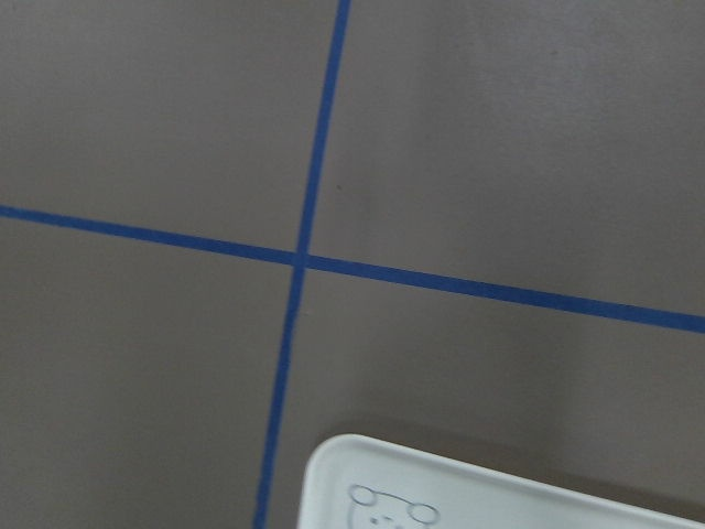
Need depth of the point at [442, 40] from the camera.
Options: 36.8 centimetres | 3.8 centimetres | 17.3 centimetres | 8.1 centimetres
36.8 centimetres
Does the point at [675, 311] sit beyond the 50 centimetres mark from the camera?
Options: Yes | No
No
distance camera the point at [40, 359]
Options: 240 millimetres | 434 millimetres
434 millimetres
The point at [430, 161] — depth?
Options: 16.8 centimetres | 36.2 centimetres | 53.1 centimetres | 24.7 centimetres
36.2 centimetres
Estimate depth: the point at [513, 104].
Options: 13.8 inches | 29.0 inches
13.8 inches
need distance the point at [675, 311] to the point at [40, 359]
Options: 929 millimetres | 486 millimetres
486 millimetres
